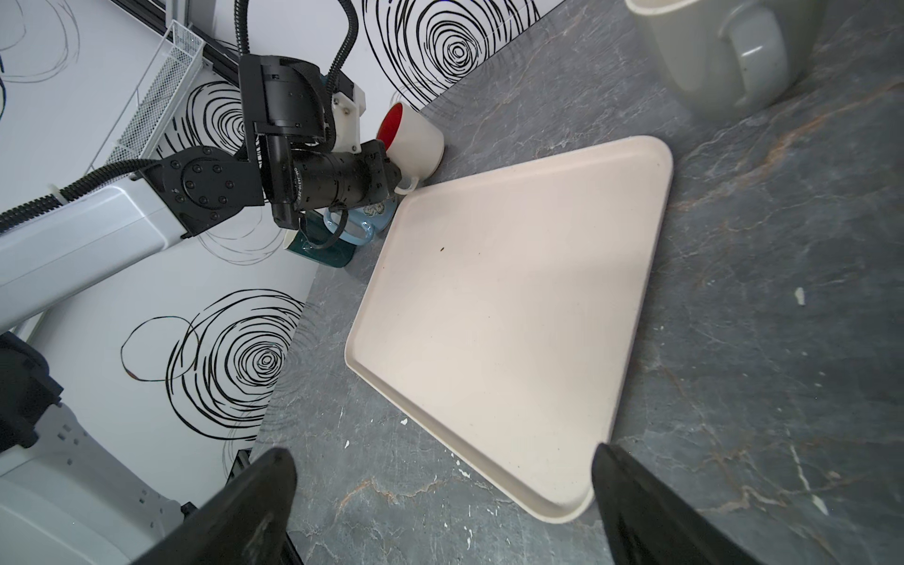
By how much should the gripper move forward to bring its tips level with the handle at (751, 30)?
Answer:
11.1 cm
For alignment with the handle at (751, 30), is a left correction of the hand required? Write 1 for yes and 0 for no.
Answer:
0
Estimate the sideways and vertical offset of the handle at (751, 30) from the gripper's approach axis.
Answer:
right 14.2 cm; up 11.8 cm
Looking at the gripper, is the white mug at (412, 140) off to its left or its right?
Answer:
left
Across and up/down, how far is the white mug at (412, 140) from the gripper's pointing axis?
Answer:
left 3.6 cm; up 5.3 cm
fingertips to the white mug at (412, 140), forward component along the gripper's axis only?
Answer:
42.7 cm
